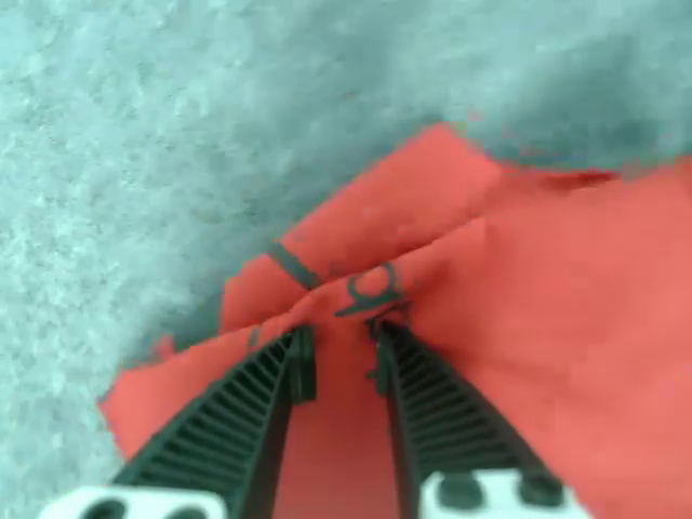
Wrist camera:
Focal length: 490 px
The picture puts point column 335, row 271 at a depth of 0.132 m.
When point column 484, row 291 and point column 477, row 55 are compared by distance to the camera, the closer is point column 484, row 291.
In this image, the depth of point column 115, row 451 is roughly 0.144 m.
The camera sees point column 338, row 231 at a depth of 0.131 m.
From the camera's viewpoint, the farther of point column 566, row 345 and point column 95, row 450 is point column 95, row 450.
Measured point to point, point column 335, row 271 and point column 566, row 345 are 0.061 m apart.
